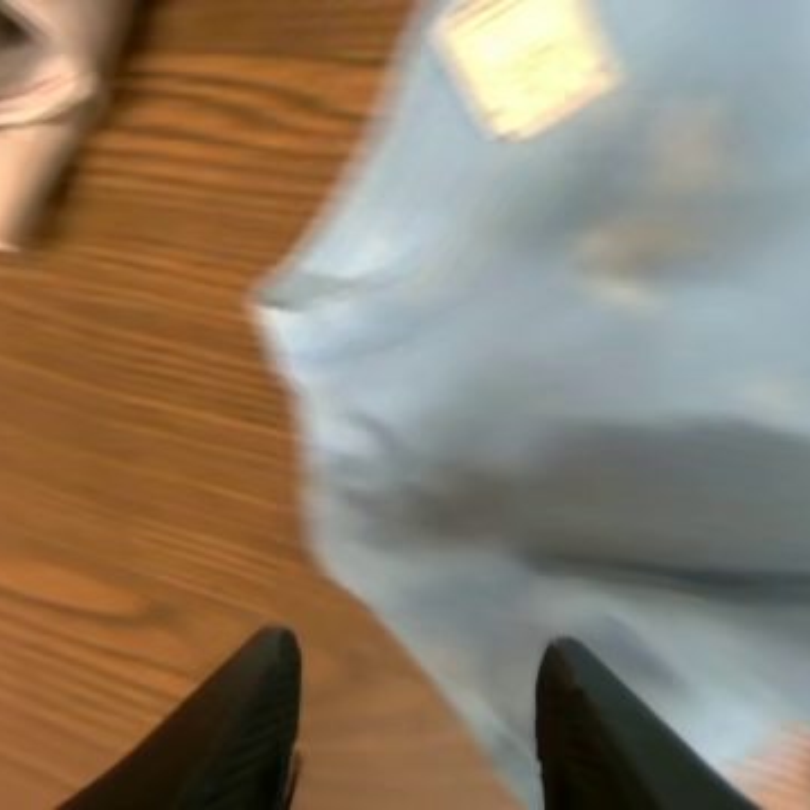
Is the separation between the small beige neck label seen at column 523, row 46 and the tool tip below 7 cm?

no

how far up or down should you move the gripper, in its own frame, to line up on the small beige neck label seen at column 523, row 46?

up: 7.3 cm

